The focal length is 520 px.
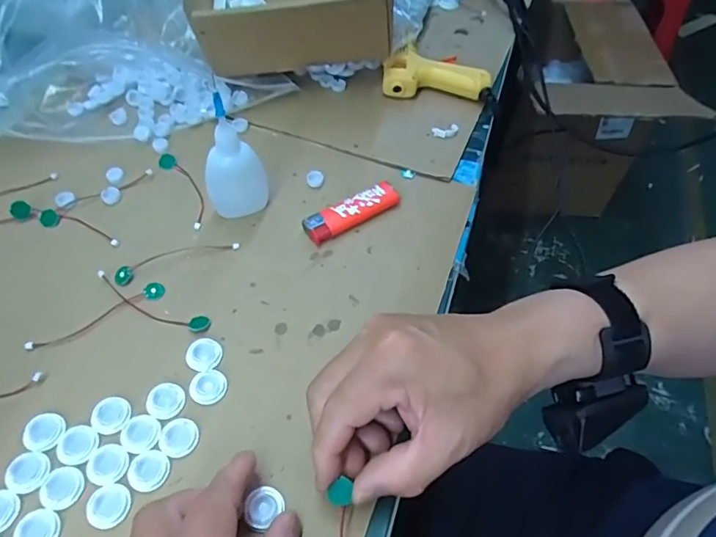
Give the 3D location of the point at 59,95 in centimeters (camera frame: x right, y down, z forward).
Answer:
(-27.5, -16.0, 47.9)

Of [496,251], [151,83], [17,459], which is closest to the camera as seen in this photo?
[17,459]

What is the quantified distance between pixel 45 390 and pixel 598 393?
0.349m

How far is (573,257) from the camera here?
52.60 inches

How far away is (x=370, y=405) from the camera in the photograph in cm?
26.8

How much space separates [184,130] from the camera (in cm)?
47.7

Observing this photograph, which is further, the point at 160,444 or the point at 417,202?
the point at 417,202

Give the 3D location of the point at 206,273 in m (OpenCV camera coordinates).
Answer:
(-0.113, 0.004, 0.387)

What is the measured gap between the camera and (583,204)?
4.534ft

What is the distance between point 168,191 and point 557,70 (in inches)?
48.97

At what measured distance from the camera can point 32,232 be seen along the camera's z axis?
403 millimetres

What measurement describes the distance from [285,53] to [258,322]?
31.2cm

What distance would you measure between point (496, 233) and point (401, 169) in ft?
3.168

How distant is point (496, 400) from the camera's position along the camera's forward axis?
27.7 cm

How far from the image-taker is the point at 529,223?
4.475 ft

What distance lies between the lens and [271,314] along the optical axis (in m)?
0.370

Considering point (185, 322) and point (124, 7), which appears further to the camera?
point (124, 7)

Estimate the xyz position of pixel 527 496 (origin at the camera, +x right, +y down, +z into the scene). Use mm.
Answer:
(137, 184, 420)

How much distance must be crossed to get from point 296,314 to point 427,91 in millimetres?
280

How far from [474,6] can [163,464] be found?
1.964ft

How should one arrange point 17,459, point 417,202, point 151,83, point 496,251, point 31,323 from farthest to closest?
point 496,251 → point 151,83 → point 417,202 → point 31,323 → point 17,459

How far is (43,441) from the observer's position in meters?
0.309

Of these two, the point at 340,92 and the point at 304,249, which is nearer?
the point at 304,249
